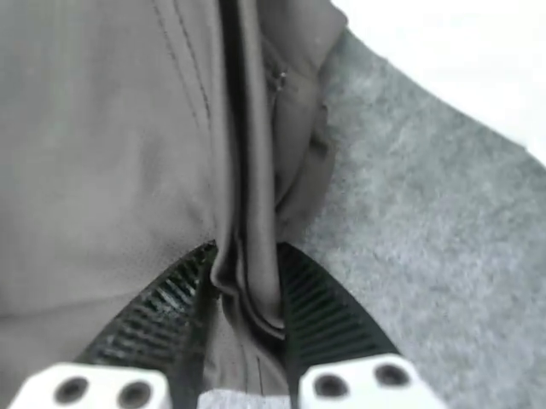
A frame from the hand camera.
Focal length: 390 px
In this image, the depth of the spot at <357, 210> is roughly 121 mm.
Looking at the spot at <370, 19> and the spot at <58, 373>, what sits nearer the lens is the spot at <58, 373>.
The depth of the spot at <293, 106> is 109 mm.
